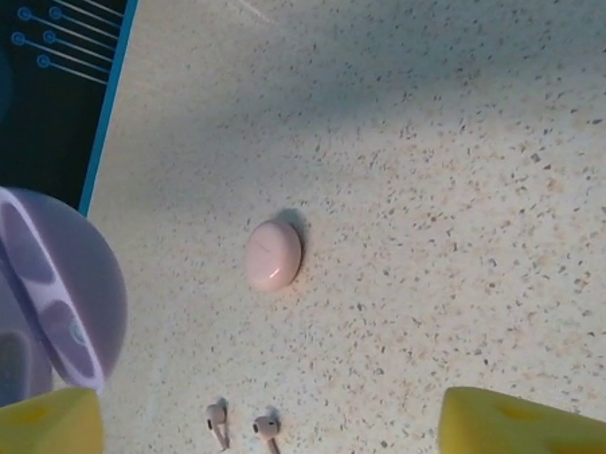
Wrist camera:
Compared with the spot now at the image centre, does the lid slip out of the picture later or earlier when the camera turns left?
later
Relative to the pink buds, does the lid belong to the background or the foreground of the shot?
the foreground
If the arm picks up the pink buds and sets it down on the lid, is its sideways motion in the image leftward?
yes
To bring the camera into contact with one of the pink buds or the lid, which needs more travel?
the pink buds
